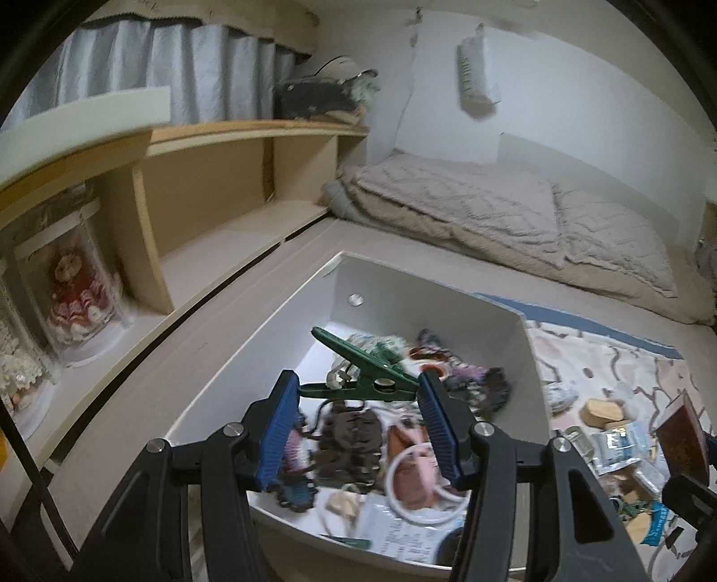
Distance between pixel (189, 327) and pixel (442, 198) please
Measure in centimetres. Reply in plain English.
Answer:
It's about 73.3 cm.
what depth is pixel (382, 344) at
Measure in centimetres. Reply in plain English.
Answer:
I'd say 34.3 cm.
Judge whether pixel (196, 295) lies more than 30 cm away from the camera. True or false?
Answer:
True
How far would I have to move to get from pixel (360, 367) to pixel (382, 344) in a straight line (centimetres)? Reply in plain English.
Answer:
Estimated: 23.3 cm.
Let me know the depth of pixel (569, 221). Measure in centimetres. Reply in plain English.
Answer:
Around 68.3 cm.
Guess how far pixel (442, 198) is from the lens. Measure in centimetres. Reply in plain English.
Answer:
I'd say 74.8 cm.
what is the distance from camera to pixel (189, 327) minus the distance to pixel (360, 367)
Measure in centimetres. Reply in plain English.
Answer:
Depth difference is 28.3 cm.
